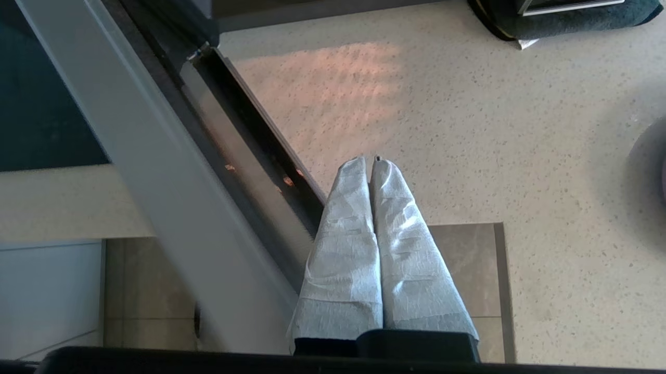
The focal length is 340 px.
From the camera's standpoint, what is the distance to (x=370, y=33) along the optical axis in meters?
0.404

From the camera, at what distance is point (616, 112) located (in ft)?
1.161

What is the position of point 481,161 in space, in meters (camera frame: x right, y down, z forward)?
(0.163, -0.030, 0.374)

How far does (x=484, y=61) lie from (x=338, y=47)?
0.171 metres

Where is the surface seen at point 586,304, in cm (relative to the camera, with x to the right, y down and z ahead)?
(26.7, 12.4, 35.3)

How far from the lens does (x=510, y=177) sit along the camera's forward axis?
0.368m

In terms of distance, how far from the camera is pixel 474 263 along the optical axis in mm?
385

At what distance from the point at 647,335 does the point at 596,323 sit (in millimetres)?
48

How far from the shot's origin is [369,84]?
1.315ft

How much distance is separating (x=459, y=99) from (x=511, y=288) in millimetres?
218

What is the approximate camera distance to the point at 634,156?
1.148ft

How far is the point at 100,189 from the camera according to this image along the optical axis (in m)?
0.449

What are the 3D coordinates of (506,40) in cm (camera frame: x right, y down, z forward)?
(19.3, -16.7, 37.5)

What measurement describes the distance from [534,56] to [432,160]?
0.526ft

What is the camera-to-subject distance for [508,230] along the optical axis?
0.366 meters

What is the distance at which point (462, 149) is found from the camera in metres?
0.378

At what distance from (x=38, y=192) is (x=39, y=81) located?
16.0 cm

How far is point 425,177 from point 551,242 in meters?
0.150
